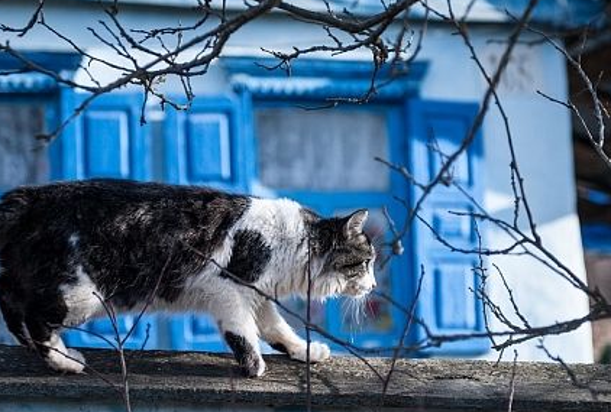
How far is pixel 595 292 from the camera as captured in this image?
238cm

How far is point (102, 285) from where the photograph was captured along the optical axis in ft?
11.9

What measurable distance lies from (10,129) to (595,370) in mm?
4257

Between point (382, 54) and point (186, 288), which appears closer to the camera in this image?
point (382, 54)

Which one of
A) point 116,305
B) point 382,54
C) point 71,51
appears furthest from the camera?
point 71,51

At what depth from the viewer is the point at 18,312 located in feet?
12.0

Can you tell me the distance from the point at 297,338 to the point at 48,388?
1.20 m

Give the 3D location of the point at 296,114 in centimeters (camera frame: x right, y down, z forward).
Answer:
(-6, -54, 721)

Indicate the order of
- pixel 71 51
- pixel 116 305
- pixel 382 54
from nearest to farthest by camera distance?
1. pixel 382 54
2. pixel 116 305
3. pixel 71 51

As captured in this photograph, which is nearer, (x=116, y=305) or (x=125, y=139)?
(x=116, y=305)

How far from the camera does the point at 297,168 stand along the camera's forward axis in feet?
23.7

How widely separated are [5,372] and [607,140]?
771 centimetres

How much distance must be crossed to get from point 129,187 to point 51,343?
56cm

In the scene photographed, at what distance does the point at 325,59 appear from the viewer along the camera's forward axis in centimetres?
693

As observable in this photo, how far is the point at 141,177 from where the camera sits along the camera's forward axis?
6641 millimetres

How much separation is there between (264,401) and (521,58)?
477cm

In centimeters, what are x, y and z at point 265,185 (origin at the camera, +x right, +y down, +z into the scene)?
(-23, -12, 711)

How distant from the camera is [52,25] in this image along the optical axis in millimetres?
6626

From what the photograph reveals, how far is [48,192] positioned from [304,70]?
348cm

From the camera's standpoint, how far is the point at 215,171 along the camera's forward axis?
675 cm

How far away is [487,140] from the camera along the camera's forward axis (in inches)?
286

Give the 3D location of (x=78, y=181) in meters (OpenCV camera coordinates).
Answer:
(-0.70, -0.08, 3.75)

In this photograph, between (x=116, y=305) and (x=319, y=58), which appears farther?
(x=319, y=58)
